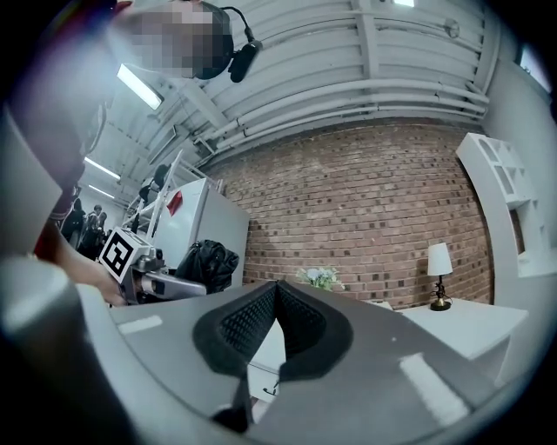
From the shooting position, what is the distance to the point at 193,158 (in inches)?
73.12

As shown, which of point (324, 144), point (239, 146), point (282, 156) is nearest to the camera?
point (324, 144)

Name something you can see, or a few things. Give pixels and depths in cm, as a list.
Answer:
- umbrella (207,261): 18.0 cm

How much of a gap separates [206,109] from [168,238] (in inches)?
63.39

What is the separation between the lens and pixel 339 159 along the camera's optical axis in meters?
1.093

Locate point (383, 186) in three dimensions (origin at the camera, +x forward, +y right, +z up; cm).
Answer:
(86.7, 82.0, 25.7)

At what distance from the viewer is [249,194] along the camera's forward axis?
4.527ft

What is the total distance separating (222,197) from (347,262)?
97.4cm

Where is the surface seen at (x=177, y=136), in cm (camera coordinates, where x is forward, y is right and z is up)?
(145.7, -148.3, 120.4)

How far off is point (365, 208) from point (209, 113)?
2.025 meters

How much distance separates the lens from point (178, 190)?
0.794 meters

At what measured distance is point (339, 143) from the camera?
3.762 feet

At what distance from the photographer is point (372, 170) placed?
3.071 ft

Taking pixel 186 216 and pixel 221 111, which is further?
pixel 221 111

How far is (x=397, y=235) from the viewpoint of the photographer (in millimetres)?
731

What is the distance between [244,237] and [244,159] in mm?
1105

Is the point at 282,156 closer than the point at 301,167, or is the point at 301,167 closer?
the point at 301,167

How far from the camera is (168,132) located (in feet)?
4.602
